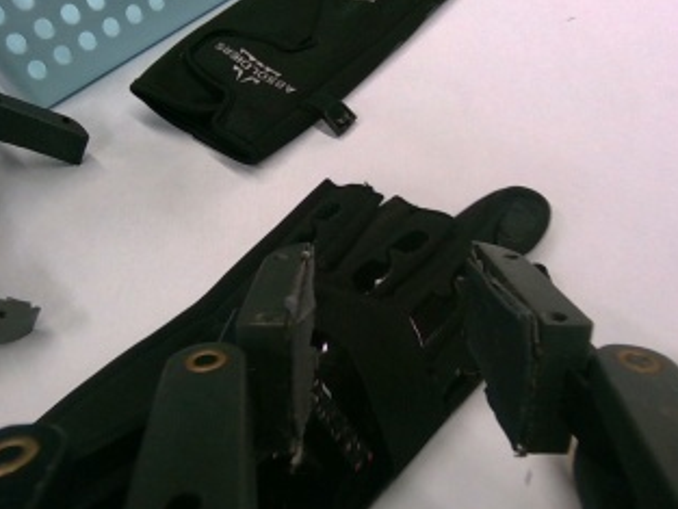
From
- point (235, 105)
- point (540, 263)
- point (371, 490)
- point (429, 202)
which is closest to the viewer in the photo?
point (371, 490)

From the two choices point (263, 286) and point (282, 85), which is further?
point (282, 85)

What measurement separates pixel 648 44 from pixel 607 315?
0.511 ft

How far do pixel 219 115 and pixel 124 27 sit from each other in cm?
10.4

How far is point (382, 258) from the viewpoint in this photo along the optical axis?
17.5 cm

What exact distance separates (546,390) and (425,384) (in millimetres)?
80

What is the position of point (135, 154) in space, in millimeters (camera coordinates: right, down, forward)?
(-101, -50, 237)

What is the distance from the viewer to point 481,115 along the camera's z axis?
0.718ft

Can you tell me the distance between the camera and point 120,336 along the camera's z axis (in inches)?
7.26

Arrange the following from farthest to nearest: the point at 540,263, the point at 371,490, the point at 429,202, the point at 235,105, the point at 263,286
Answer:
the point at 235,105 → the point at 429,202 → the point at 540,263 → the point at 371,490 → the point at 263,286

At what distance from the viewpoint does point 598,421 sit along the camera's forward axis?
0.215 ft

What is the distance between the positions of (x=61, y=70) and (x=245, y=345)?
0.25m

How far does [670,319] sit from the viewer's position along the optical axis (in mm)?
157

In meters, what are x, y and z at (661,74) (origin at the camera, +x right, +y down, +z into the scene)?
(0.153, -0.085, 0.218)

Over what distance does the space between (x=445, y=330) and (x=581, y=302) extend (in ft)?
0.17

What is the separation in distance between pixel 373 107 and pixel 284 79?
0.04 m

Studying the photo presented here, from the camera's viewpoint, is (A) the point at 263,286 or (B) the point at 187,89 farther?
(B) the point at 187,89

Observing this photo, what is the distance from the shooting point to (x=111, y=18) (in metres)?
0.26

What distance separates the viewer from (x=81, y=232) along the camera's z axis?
8.44 inches

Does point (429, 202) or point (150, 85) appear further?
point (150, 85)

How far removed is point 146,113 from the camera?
9.93 inches

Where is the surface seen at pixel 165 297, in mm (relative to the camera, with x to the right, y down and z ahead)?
(-69, 17, 191)

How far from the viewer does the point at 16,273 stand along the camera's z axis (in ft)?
0.68
